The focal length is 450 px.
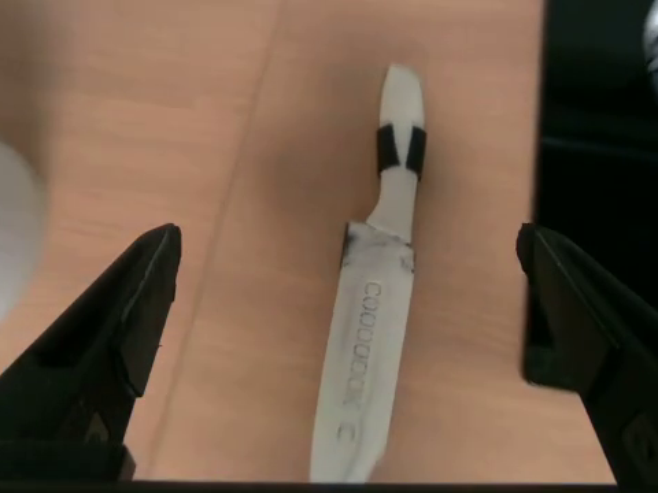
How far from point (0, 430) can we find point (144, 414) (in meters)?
0.217

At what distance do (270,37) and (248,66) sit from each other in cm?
2.8

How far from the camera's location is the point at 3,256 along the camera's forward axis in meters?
0.263

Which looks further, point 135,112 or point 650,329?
point 135,112

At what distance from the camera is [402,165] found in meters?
0.271

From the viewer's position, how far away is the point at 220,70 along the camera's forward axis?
32.2cm

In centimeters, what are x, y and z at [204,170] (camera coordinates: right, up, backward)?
(-8.5, 5.2, -30.2)

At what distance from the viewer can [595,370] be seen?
9.2 centimetres

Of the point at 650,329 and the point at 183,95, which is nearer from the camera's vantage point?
the point at 650,329

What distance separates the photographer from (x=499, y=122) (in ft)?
0.972

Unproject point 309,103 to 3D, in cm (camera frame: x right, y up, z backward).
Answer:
(-1.4, 10.0, -31.1)

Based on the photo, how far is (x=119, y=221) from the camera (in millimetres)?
292

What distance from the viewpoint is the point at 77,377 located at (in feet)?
0.241

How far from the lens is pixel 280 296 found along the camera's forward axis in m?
0.279

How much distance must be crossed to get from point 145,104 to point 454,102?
21.7 centimetres

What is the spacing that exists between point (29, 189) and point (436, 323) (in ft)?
0.903

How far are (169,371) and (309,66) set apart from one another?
225 millimetres

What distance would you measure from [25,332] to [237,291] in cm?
13.5

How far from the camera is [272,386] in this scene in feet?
0.866

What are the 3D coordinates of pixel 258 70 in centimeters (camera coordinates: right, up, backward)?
(-5.1, 12.7, -32.1)

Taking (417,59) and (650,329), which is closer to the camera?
(650,329)
